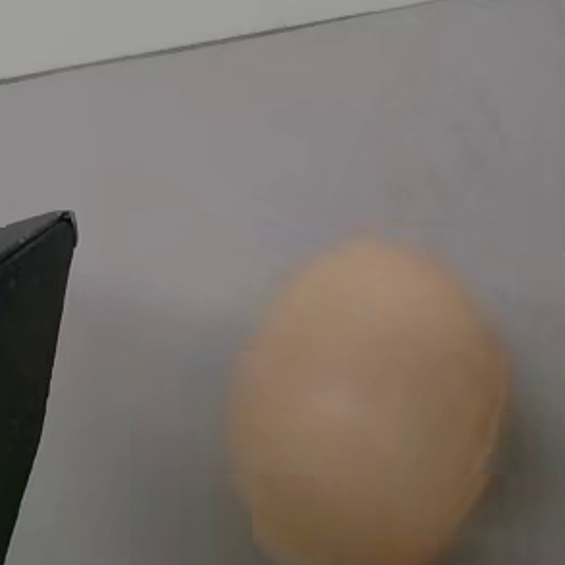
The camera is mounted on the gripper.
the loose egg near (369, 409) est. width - 3.9 centimetres
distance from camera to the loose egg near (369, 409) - 9.9 centimetres
